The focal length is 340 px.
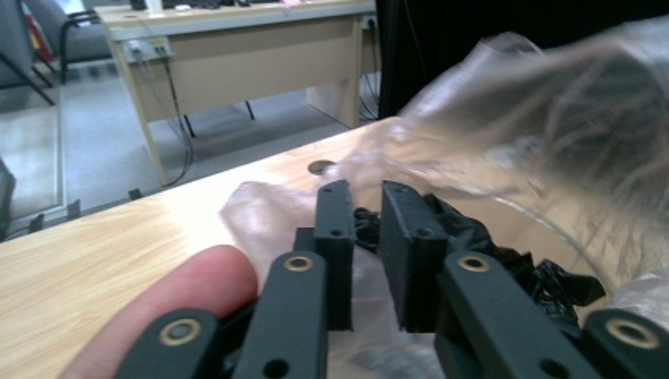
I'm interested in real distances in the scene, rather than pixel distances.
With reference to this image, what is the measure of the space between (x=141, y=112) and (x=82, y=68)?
8.308ft

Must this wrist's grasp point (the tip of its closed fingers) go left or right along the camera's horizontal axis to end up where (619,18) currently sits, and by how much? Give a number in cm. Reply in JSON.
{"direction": "right", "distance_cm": 67.5}

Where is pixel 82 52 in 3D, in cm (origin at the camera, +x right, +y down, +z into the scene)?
(-207.4, -112.6, 279.6)

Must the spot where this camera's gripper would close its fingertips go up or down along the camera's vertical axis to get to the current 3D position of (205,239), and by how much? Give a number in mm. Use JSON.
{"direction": "down", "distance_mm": 54}

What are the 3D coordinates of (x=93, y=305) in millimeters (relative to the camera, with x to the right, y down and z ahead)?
(-245, 118, 346)

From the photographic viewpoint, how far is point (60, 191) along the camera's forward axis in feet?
5.213

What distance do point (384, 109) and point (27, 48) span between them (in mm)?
2692

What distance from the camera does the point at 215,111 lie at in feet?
7.878

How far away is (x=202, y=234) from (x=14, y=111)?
2.884 meters

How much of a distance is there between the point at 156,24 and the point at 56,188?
37.12 inches

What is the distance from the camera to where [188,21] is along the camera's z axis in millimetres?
1355

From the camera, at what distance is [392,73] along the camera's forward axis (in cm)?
150.5

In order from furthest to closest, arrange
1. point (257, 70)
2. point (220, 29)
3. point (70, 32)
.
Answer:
point (70, 32)
point (257, 70)
point (220, 29)

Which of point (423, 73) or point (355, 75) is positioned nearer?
point (423, 73)

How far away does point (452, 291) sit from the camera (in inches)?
2.56

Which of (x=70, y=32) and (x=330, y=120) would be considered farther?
(x=70, y=32)

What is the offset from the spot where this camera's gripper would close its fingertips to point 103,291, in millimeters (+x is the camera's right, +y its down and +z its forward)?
(-255, 100, 247)

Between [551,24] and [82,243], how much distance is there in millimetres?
1199

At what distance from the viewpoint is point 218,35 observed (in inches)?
57.33

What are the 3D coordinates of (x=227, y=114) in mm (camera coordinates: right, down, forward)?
(-733, -517, 2351)

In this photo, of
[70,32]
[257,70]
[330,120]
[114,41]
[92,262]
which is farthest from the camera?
[70,32]

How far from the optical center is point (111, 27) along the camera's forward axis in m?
1.238

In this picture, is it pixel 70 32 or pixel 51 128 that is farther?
pixel 70 32

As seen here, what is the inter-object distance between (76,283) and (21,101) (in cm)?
304.7

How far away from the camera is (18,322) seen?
33.1cm

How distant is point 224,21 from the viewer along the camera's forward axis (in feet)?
4.695

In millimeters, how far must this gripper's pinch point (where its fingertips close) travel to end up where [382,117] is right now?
1631
